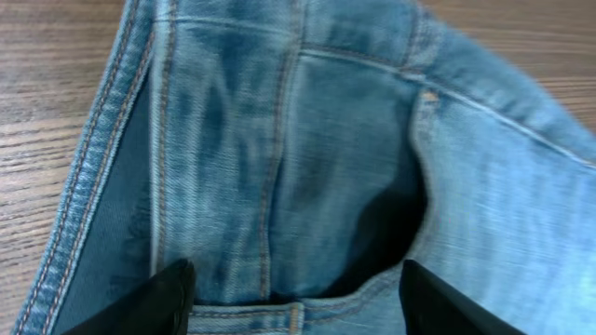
Say how far the tool tip is from the denim at pixel <319, 144>. ~5.6 cm
